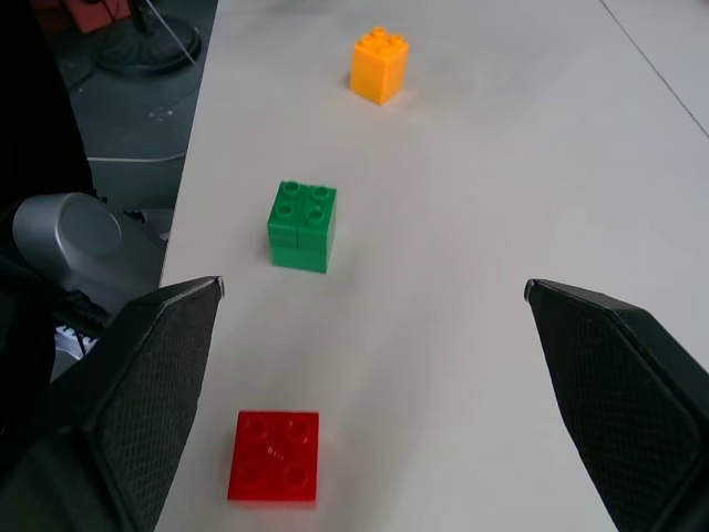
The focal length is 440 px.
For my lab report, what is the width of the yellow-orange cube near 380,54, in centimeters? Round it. Maybe 4 centimeters.
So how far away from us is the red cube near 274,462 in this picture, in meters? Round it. Maybe 0.15 meters.
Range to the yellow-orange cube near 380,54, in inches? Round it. Around 12 inches.
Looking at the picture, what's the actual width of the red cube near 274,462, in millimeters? 30 millimeters, roughly.
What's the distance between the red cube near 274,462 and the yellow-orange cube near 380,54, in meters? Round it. 0.27 meters or so.
